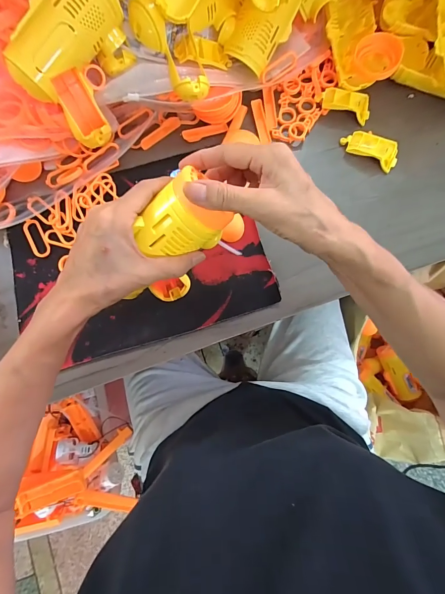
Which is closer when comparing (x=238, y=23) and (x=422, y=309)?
(x=422, y=309)

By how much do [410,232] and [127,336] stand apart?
37.9 cm

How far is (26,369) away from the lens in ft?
0.804

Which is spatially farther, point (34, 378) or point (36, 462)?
point (36, 462)

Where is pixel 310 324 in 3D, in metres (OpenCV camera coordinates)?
(0.143, 0.044, 0.502)

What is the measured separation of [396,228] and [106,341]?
0.389 metres

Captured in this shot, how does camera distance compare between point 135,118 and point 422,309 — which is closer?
point 422,309

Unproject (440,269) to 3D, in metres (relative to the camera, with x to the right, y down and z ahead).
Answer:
(0.426, -0.054, 0.608)

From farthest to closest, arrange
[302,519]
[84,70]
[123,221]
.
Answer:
[84,70], [123,221], [302,519]

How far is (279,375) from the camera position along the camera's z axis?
513 mm

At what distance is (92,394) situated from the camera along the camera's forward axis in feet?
1.869

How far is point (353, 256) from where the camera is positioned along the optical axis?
235 mm

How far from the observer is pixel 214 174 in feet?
0.920

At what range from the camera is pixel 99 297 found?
253 millimetres

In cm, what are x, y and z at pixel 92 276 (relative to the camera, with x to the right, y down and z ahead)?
(-10.4, -1.6, 24.8)

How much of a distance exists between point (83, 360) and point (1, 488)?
0.145 metres

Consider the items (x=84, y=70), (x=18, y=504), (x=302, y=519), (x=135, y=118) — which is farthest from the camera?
(x=18, y=504)

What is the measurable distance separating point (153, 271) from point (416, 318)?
0.730 ft

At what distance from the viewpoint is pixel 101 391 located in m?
0.578

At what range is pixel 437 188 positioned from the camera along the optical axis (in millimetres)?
403

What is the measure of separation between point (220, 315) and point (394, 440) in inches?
20.50

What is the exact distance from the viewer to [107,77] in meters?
0.371

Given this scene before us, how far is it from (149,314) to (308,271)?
0.681 feet
